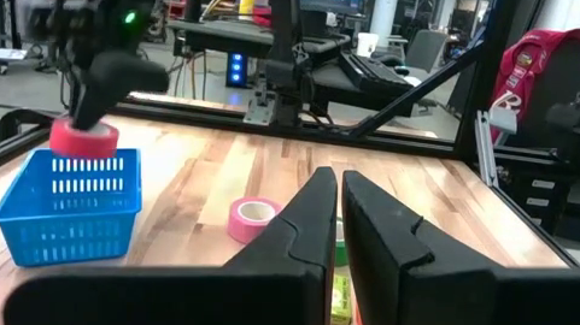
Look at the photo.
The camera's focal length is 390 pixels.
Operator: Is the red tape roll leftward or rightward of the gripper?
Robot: Left
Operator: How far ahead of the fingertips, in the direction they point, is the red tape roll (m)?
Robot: Around 0.245m
